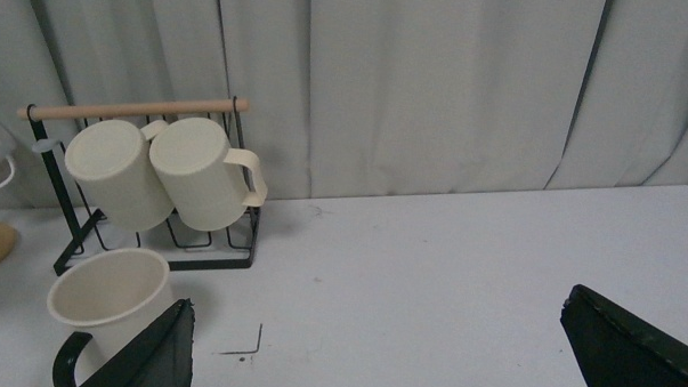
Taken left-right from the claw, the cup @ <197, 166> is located thirteen centimetres to the left.
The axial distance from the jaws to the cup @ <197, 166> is thirty centimetres.
